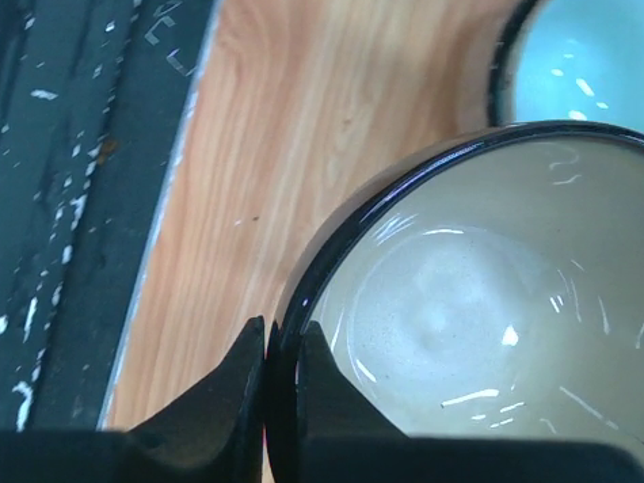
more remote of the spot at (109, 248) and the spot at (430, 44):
the spot at (430, 44)
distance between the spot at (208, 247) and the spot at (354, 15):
5.6 inches
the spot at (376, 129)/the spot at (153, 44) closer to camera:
the spot at (153, 44)
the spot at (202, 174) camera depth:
11.3 inches
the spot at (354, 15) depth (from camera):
12.0 inches
